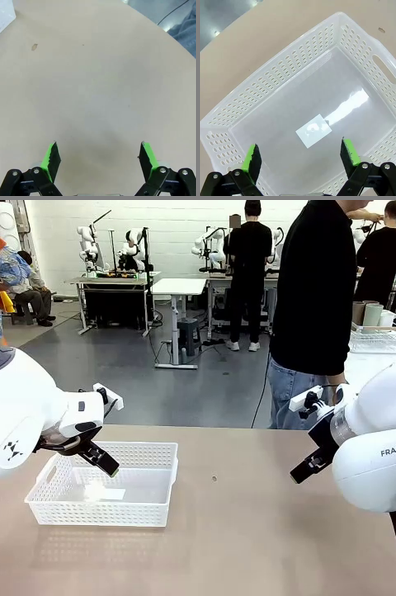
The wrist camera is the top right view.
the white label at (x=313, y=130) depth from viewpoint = 23.9 cm
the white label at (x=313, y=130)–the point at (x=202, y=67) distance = 27.8 cm
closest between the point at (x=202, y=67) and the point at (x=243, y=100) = the point at (x=243, y=100)
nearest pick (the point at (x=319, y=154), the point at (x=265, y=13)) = the point at (x=319, y=154)
